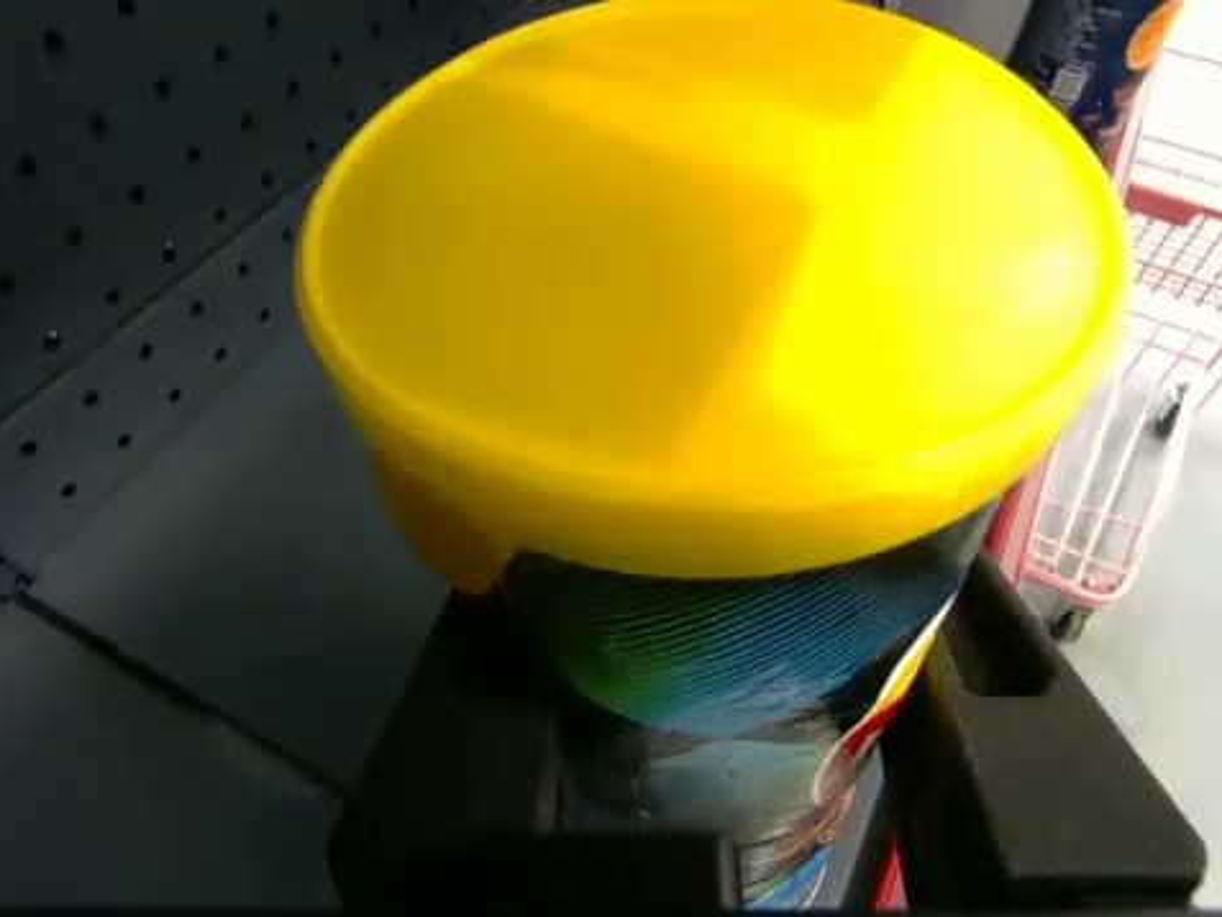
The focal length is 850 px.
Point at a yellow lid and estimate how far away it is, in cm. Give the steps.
Position in the image: (716, 252)
Endpoints: (301, 288), (1123, 288)
Apparent size = 1123 − 301 = 822 px
Physical size ≈ 6.2 cm
Depth = focal length × physical size / apparent size = 850 × 6.2 / 822 = 6.4 cm
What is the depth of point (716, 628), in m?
0.064
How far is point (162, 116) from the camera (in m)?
0.280
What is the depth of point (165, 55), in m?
0.274
